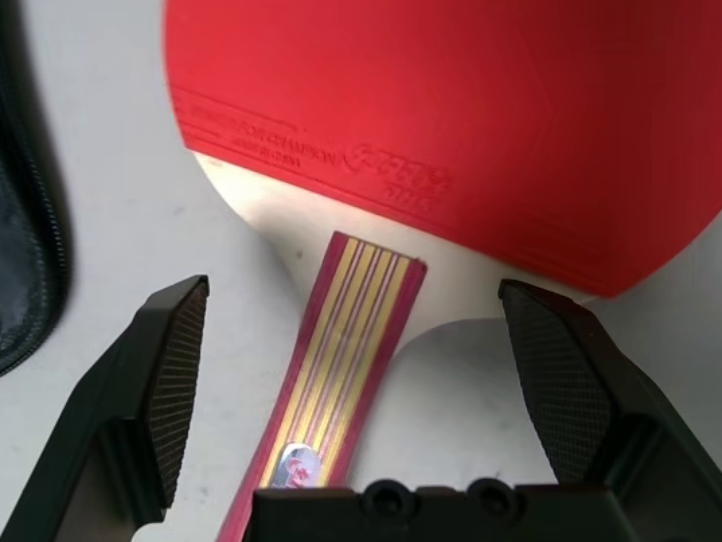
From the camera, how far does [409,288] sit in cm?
16.1

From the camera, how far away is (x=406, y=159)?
0.472ft

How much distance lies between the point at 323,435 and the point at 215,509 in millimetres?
61

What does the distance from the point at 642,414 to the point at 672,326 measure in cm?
9.1

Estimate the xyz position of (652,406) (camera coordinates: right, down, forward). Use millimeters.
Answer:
(45, 21, 83)

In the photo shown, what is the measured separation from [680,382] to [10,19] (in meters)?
0.239

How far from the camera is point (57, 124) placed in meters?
0.171

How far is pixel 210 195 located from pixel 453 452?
117mm

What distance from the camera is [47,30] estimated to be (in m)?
0.163

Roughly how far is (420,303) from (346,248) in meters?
0.028

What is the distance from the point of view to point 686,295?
0.156 meters

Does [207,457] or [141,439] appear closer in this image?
[141,439]

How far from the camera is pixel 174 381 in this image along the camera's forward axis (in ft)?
0.321

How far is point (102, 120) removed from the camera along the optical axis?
0.169 m

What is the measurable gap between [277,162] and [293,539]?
114mm

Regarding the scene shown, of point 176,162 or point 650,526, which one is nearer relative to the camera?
point 650,526

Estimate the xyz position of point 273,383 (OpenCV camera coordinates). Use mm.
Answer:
(-30, 39, 183)

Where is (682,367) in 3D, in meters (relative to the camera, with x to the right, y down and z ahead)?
(0.095, 0.029, 0.160)

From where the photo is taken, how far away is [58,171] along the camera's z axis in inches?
6.89

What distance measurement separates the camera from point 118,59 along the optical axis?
0.163 meters

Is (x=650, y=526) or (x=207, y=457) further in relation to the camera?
(x=207, y=457)
